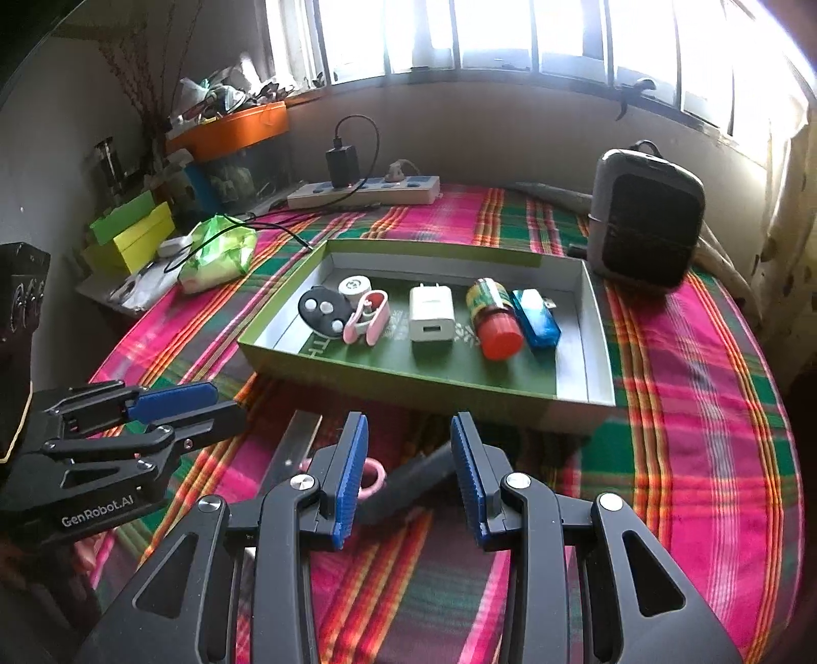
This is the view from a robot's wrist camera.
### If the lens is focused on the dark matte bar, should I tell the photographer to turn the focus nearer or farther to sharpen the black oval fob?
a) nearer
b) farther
b) farther

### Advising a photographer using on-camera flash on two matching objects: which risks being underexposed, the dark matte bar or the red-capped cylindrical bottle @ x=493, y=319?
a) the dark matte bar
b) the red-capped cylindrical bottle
b) the red-capped cylindrical bottle

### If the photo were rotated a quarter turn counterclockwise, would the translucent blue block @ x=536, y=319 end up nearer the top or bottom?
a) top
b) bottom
a) top

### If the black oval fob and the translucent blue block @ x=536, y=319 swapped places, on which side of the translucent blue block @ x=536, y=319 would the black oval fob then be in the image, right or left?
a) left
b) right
b) right

